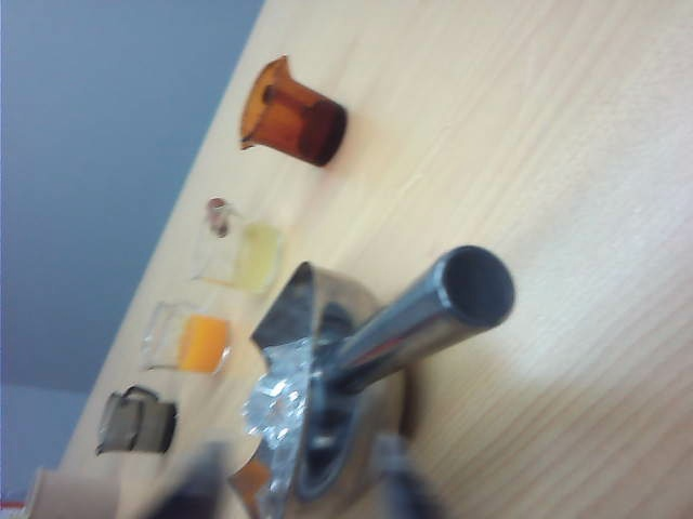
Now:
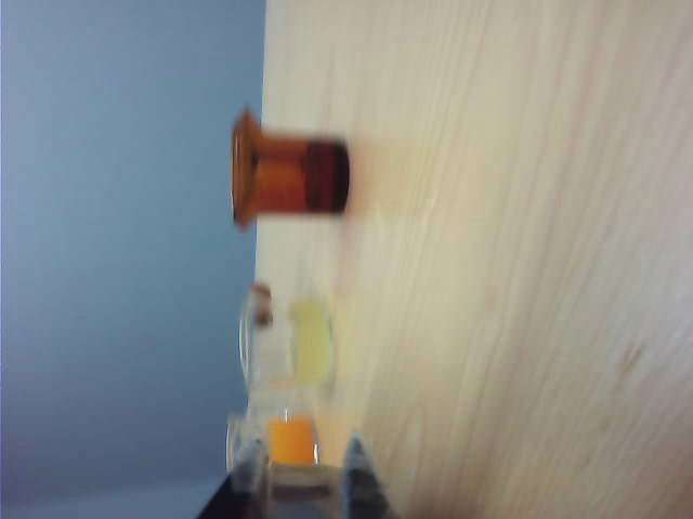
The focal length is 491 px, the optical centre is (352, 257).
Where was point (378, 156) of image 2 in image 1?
[375, 135]
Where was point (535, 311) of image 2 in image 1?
hidden
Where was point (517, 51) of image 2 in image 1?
[503, 111]
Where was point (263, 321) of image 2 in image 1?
[219, 230]
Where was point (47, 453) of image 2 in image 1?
out of view
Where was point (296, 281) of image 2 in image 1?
[244, 209]
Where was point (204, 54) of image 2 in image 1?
out of view
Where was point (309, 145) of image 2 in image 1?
[317, 103]
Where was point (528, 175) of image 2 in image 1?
[486, 183]
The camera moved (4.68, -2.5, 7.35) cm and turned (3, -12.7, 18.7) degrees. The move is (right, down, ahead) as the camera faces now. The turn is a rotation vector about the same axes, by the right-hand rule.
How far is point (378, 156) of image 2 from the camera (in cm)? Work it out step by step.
In image 1: (375, 135)
Lens distortion: small
With the camera's turn undone = (375, 135) rotated by (-3, 12.7, -18.7) degrees = (447, 140)
Shift in x = 447 - 378 = 69 px
Pixels from centre = 447 - 352 = 95 px
Depth = (focal length * move right - pixels from centre * move ahead) / shift = (491 * 4.68 - 95 * 7.35) / 69 = (2297.88 - 698.25) / 69 = 1599.63 / 69 = 23.2 cm
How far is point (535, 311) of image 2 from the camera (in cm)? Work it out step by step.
In image 1: hidden, so can't triangulate
Estimated depth ≈ 12.3 cm
